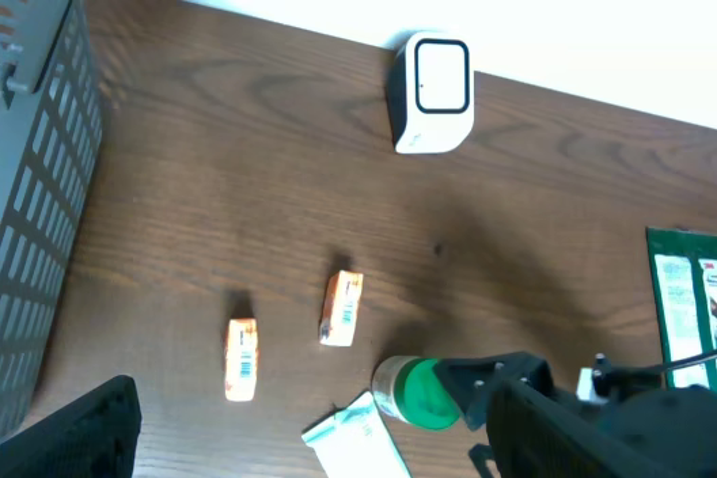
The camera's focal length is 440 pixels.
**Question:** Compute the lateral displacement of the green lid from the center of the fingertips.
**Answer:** 108 mm right

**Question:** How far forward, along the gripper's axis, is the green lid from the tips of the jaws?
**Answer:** 220 mm

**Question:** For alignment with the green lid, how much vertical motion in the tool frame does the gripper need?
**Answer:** 236 mm down

